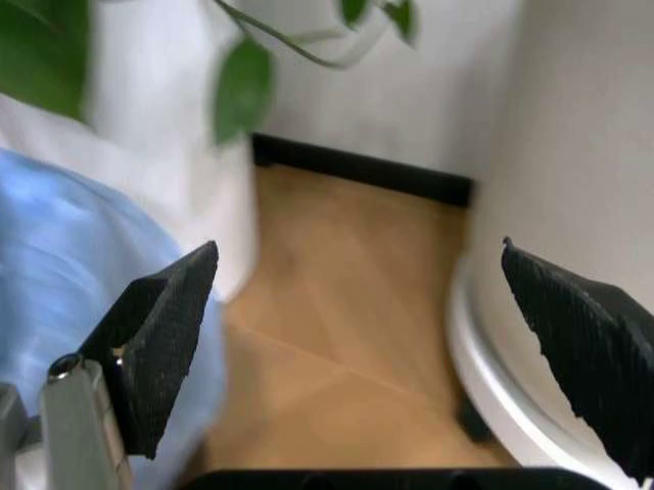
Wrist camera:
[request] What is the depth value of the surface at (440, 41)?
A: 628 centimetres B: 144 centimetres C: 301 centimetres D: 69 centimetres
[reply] D
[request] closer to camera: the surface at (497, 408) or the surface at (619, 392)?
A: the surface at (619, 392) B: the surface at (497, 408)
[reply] A
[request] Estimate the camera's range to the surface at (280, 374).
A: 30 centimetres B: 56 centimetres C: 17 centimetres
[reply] B
